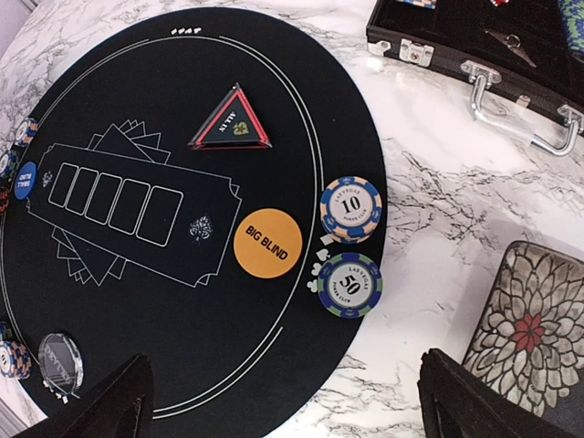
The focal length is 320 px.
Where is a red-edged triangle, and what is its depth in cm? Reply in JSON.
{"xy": [234, 127], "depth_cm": 24.5}
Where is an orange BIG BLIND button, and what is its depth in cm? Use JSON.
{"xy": [268, 236], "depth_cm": 21.8}
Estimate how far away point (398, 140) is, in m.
0.225
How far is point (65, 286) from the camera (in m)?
0.246
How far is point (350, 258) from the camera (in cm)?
18.7
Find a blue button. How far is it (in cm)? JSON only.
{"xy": [27, 175], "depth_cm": 29.2}
